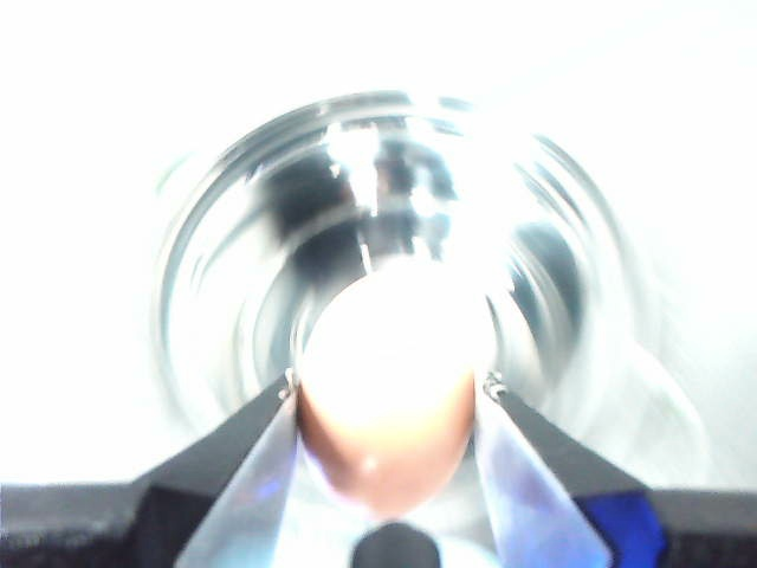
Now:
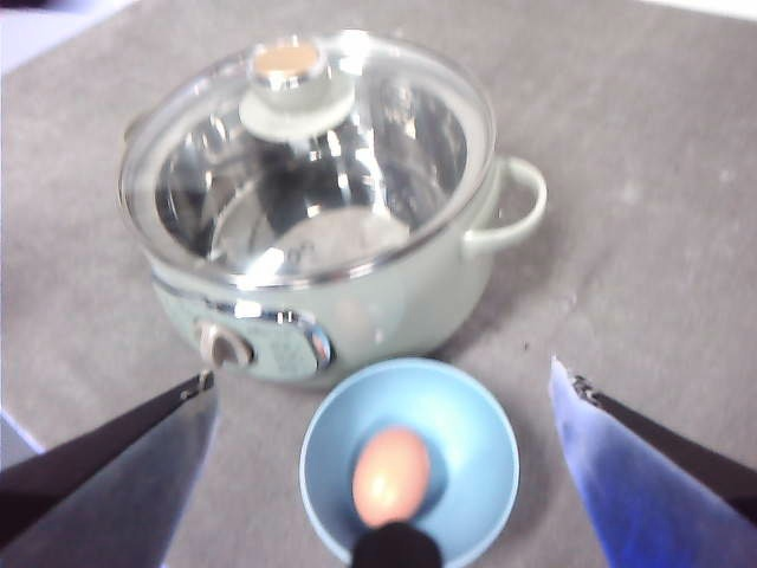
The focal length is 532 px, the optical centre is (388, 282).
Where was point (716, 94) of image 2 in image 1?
out of view
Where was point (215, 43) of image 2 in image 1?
out of view
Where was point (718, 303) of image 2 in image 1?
out of view
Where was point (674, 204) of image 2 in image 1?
out of view
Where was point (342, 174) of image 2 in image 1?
[424, 240]
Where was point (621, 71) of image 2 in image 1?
out of view
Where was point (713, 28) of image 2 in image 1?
out of view
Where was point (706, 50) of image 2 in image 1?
out of view
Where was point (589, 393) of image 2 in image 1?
on the gripper
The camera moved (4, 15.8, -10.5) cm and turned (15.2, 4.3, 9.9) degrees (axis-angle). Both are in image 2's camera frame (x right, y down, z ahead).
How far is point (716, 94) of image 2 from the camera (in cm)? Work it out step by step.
Same point in image 1: out of view, so can't triangulate
Depth ≈ 53.4 cm
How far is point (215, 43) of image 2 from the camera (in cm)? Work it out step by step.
Same point in image 1: out of view, so can't triangulate
Depth ≈ 70.7 cm
